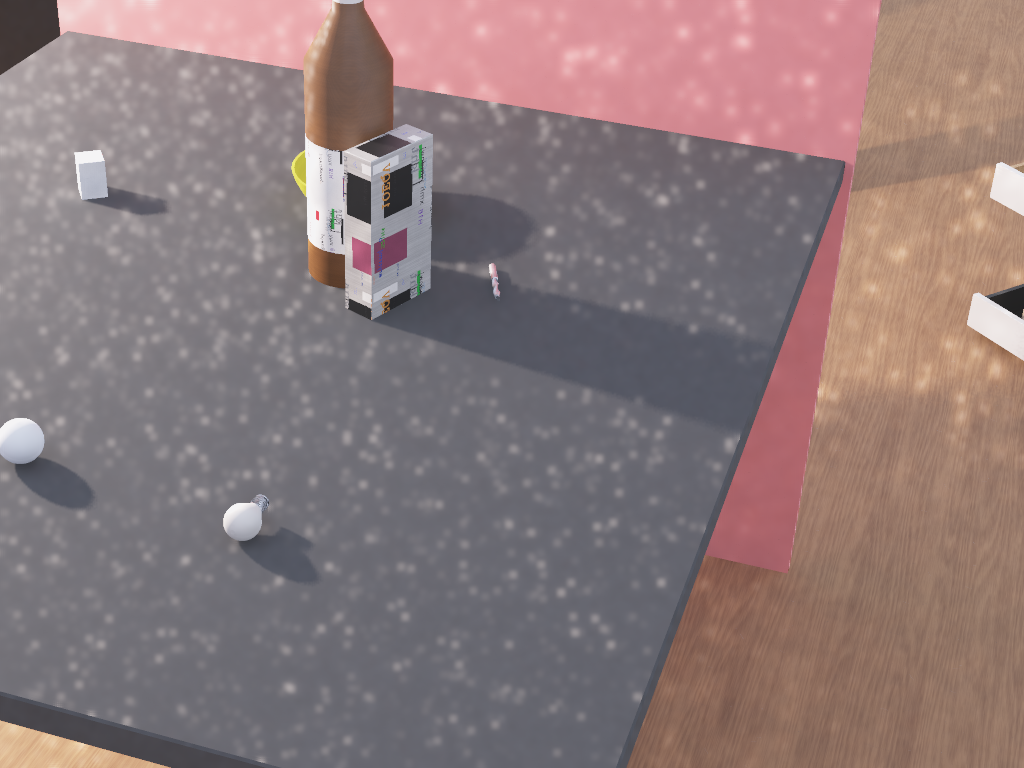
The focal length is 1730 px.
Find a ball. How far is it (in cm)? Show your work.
Location: (21, 441)
Edge pixels: (22, 418), (22, 463)
Size in pixels = 463 − 418 = 45 px
Actual size ≈ 3.9 cm
Depth = focal length × actual size / size in pixels = 1730 × 3.9 / 45 = 149.9 cm
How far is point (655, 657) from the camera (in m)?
1.323
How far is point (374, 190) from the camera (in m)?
1.656
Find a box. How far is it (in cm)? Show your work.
Location: (388, 220)
Edge pixels: (388, 132), (388, 310)
Size in pixels = 310 − 132 = 178 px
Actual size ≈ 18.1 cm
Depth = focal length × actual size / size in pixels = 1730 × 18.1 / 178 = 175.9 cm
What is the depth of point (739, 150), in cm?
210.9
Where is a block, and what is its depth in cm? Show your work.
Location: (91, 174)
Edge pixels: (88, 151), (93, 198)
Size in pixels = √((93 − 88)² + (198 − 151)²) = 47 px
Actual size ≈ 5.3 cm
Depth = focal length × actual size / size in pixels = 1730 × 5.3 / 47 = 195.1 cm
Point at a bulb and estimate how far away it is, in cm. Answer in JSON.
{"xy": [245, 518], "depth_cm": 140.5}
